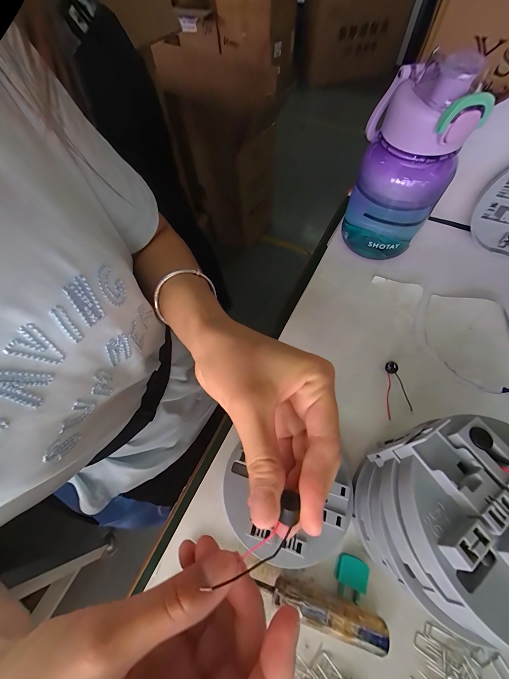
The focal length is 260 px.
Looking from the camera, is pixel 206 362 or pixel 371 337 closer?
pixel 206 362

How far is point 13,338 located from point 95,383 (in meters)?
0.061

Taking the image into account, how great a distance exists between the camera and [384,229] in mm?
335

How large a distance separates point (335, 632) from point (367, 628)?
0.069ft

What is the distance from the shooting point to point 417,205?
255 mm

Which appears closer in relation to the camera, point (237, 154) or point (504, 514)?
point (504, 514)

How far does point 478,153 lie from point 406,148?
0.419 ft

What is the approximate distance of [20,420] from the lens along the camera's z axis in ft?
0.492

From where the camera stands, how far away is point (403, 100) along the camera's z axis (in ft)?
0.700

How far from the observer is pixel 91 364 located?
0.604ft

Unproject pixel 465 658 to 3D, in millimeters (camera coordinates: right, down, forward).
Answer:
(141, 213, 175)

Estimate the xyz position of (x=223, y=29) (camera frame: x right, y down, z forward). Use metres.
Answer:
(-0.209, -2.105, 1.780)

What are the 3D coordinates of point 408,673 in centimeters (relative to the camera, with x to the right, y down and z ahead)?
(10.2, 22.2, 17.4)

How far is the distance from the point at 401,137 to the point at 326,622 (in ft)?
1.215

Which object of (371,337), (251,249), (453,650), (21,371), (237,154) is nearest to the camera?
(21,371)

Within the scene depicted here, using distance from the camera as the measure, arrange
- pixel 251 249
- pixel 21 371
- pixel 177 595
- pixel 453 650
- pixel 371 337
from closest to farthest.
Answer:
pixel 177 595, pixel 21 371, pixel 453 650, pixel 371 337, pixel 251 249

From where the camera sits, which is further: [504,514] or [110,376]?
[110,376]

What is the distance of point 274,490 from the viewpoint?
0.402 feet

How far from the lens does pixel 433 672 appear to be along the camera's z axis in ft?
0.568

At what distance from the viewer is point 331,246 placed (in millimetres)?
338

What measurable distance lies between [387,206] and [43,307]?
30.0 cm

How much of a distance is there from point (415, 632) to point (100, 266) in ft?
1.090

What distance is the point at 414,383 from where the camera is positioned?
0.845 feet
